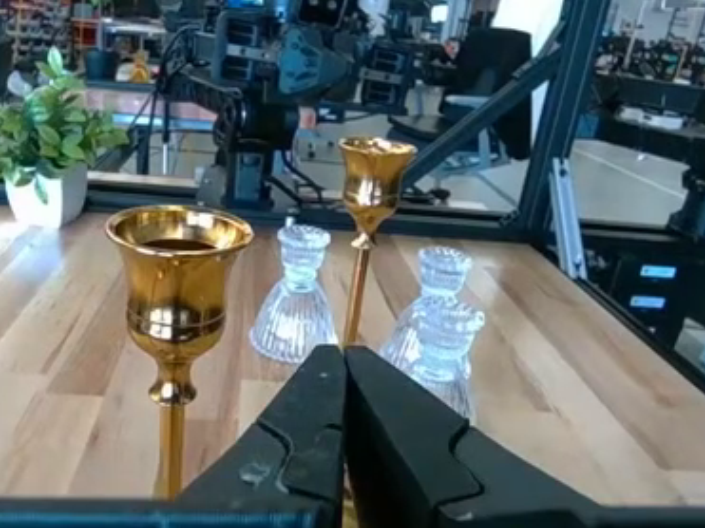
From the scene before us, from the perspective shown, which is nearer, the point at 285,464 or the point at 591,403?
the point at 285,464

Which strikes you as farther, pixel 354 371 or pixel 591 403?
pixel 591 403

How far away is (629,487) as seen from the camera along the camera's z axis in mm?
364

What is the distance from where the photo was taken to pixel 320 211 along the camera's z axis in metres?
0.735

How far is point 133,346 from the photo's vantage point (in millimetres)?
405

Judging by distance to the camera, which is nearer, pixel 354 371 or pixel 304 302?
pixel 354 371

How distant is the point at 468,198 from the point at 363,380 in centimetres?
80.9

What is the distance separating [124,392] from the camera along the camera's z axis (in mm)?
361

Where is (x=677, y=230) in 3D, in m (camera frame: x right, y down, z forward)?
(0.445, -0.045, 0.900)

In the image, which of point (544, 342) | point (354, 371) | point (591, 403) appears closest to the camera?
point (354, 371)

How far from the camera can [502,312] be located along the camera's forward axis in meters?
0.560

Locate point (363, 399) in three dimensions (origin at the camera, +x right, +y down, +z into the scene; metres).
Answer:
(0.001, 0.019, 0.084)

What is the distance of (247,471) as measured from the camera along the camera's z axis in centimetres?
6.2

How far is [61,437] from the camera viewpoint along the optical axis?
12.46 inches

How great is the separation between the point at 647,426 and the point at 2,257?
1.658 ft

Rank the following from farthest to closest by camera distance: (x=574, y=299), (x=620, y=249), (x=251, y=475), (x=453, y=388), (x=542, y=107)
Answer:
(x=620, y=249), (x=542, y=107), (x=574, y=299), (x=453, y=388), (x=251, y=475)

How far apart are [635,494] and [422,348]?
0.464ft

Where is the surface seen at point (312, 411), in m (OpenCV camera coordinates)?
(-0.005, 0.019, 0.078)

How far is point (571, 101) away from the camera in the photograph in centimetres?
75.7

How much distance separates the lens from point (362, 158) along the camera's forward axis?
0.805 feet

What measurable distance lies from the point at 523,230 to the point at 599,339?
0.925 feet

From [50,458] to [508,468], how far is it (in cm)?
30.2

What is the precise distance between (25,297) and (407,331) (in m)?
0.286
